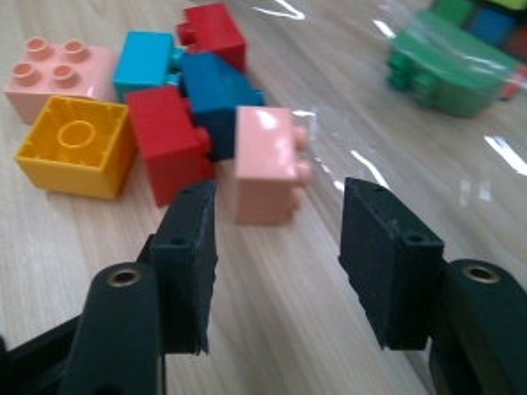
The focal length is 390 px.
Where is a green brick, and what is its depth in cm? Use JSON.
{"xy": [448, 69], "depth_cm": 16.0}
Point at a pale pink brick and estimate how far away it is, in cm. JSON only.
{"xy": [263, 167], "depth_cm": 12.5}
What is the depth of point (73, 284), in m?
0.132
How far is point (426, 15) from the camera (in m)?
0.170
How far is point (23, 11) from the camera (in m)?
0.215
